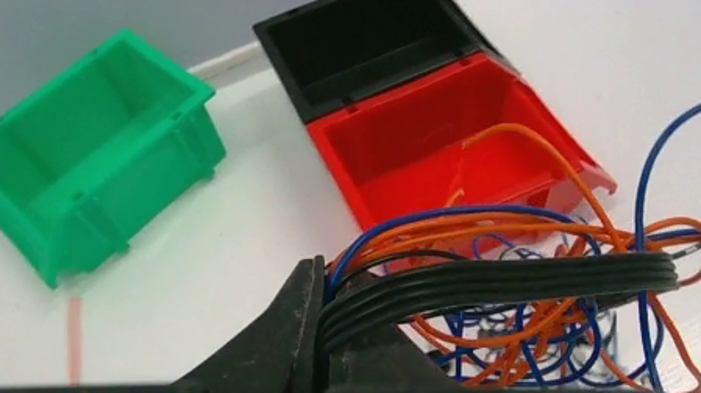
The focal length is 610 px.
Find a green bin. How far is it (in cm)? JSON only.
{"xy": [89, 158], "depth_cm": 53.0}
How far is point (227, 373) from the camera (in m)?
0.081
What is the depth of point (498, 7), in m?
0.579
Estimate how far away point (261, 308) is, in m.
0.437
